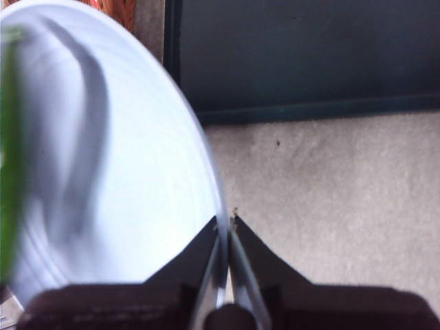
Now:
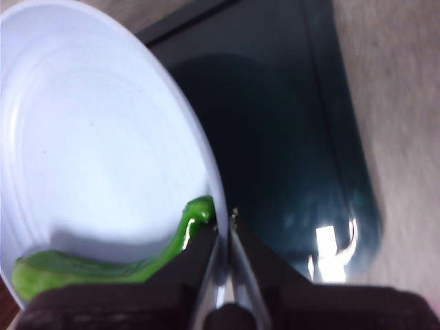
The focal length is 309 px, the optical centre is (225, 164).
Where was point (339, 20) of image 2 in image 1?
out of view
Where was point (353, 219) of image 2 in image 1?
out of view
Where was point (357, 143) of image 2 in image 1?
out of view
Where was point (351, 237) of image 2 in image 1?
out of view
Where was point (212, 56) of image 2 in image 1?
out of view
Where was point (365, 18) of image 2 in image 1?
out of view
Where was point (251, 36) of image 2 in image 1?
out of view
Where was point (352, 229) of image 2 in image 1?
out of view
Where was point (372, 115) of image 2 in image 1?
out of view
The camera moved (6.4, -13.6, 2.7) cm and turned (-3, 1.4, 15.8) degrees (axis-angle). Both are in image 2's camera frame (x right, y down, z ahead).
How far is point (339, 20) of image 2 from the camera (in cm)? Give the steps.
Same point in image 1: out of view, so can't triangulate
Estimated depth ≈ 15.4 cm
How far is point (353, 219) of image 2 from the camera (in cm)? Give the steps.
Same point in image 1: out of view, so can't triangulate
Estimated depth ≈ 16.0 cm
